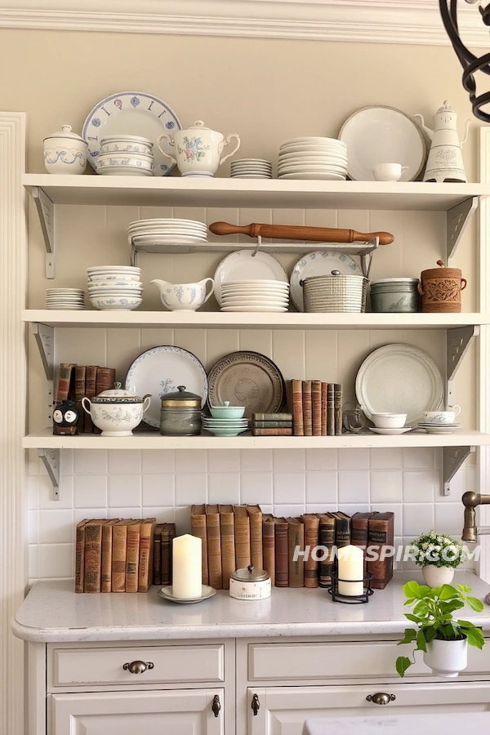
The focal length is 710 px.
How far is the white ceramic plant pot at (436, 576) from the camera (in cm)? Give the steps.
Edges: (422, 575), (454, 575)
True span ≈ 9.5 cm
Span in the image = 454 - 422 = 32 px
Distance = focal length · true span / span in the image = 710 · 9.5 / 32 = 210.8 cm
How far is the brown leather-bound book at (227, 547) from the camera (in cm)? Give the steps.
Edges: (225, 504), (228, 588)
True span ≈ 25.0 cm
Span in the image = √((228 - 225)² + (588 - 504)²) = 84 px
Distance = focal length · true span / span in the image = 710 · 25.0 / 84 = 211.3 cm
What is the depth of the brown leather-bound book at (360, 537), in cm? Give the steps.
Edges: (369, 512), (364, 557)
True span ≈ 14.0 cm
Span in the image = √((369 - 364)² + (557 - 512)²) = 45 px
Distance = focal length · true span / span in the image = 710 · 14.0 / 45 = 220.9 cm
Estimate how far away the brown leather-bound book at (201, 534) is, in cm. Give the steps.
Edges: (198, 505), (202, 583)
True span ≈ 23.5 cm
Span in the image = √((202 - 198)² + (583 - 505)²) = 78 px
Distance = focal length · true span / span in the image = 710 · 23.5 / 78 = 213.9 cm
